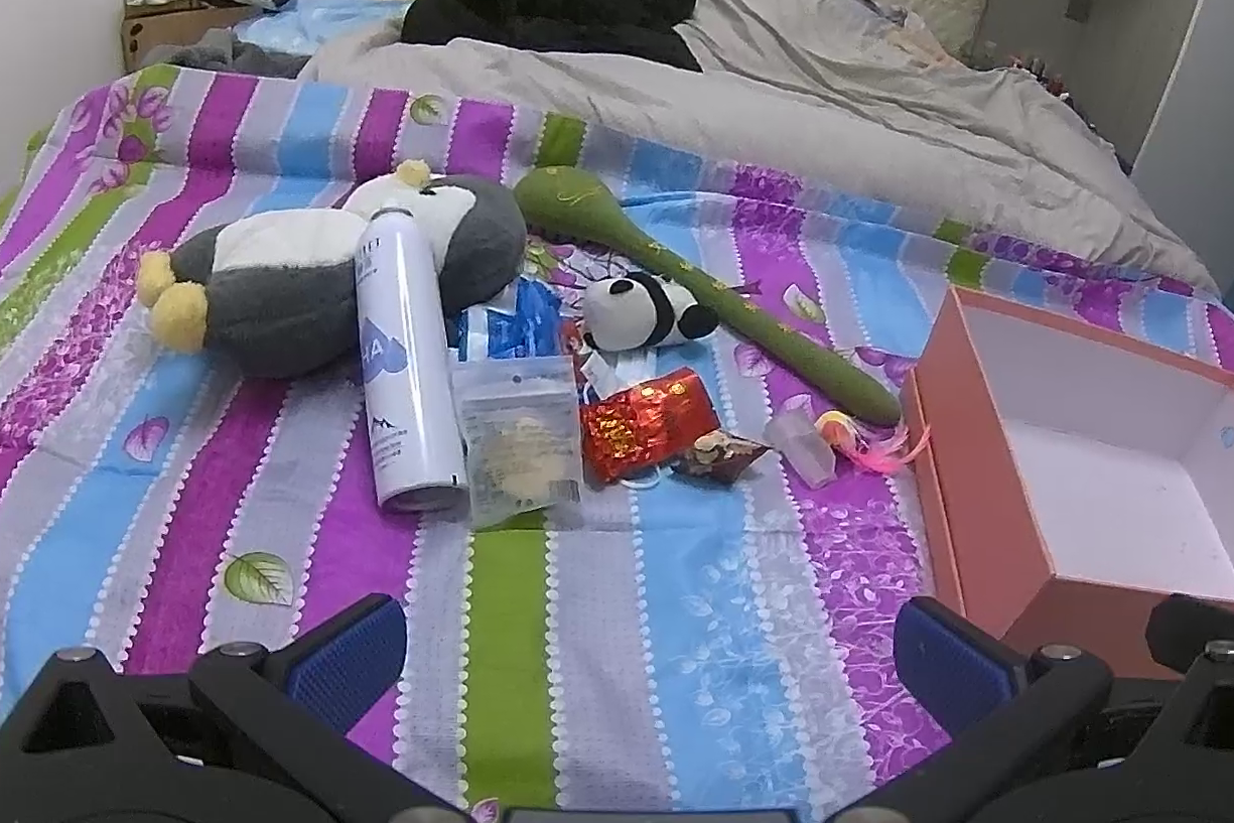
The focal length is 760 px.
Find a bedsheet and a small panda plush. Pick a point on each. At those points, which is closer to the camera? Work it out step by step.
Bedsheet: pixel (51, 484), depth ≈ 40.0 cm
Small panda plush: pixel (634, 311), depth ≈ 58.7 cm
Depths: 40.0 < 58.7
Answer: bedsheet
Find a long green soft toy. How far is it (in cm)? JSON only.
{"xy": [561, 201], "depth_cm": 71.7}
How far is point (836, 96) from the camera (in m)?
1.064
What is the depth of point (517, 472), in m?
0.465
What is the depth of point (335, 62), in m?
0.816
